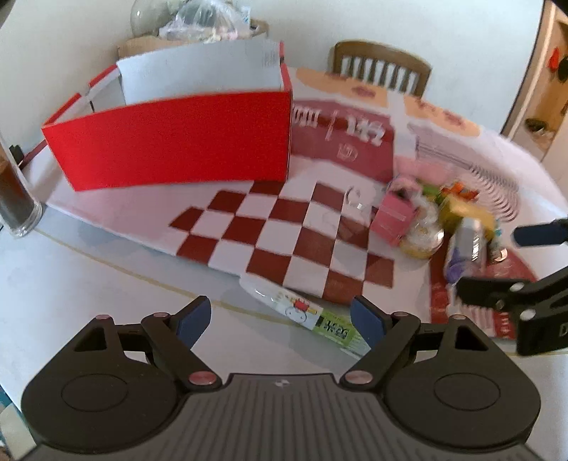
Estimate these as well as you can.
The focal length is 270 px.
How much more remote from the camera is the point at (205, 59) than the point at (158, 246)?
10.7 cm.

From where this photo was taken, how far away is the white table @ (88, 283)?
19.6 cm.

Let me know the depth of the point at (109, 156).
22.7 cm.

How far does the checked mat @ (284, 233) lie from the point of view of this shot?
23.1 cm.

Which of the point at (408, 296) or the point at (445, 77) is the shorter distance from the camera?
The point at (408, 296).

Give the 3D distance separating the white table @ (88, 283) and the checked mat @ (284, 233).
18.9 cm.

